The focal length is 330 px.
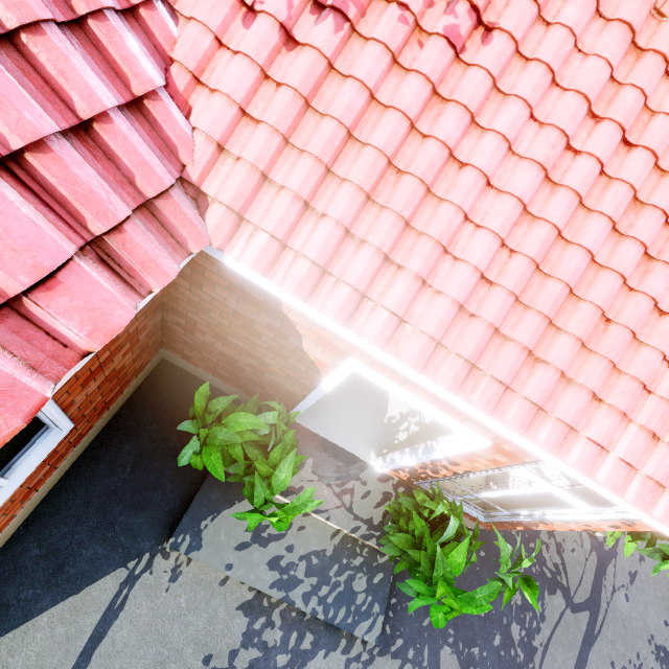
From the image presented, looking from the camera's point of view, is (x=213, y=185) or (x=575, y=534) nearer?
(x=213, y=185)

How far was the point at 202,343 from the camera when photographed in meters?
4.19

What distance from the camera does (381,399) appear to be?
587 cm

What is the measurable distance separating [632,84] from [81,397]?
5.24 metres

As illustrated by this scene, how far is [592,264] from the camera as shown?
257 centimetres

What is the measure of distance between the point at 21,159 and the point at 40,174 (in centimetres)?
8

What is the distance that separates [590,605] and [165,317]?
8688 millimetres

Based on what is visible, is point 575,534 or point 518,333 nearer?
point 518,333

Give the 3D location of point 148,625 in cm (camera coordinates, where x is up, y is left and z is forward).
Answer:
(-320, 204, 368)

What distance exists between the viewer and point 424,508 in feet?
13.5

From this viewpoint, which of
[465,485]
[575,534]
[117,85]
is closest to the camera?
[117,85]

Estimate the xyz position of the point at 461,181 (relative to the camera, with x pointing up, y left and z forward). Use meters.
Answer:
(1.08, -0.89, 2.36)

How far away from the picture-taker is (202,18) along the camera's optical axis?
2.08 meters

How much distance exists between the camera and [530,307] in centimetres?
254

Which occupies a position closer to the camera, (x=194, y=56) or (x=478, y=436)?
(x=194, y=56)

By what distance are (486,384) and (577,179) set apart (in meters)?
1.61

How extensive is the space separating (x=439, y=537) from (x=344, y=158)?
159 inches

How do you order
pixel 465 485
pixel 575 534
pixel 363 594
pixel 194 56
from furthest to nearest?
pixel 575 534 → pixel 465 485 → pixel 363 594 → pixel 194 56

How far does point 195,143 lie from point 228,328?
76.3 inches

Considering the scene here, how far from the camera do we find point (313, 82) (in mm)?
2193

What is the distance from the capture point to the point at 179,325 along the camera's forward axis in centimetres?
405

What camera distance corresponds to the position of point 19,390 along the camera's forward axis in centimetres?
142

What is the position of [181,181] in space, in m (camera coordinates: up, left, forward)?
(1.00, 1.00, 2.19)
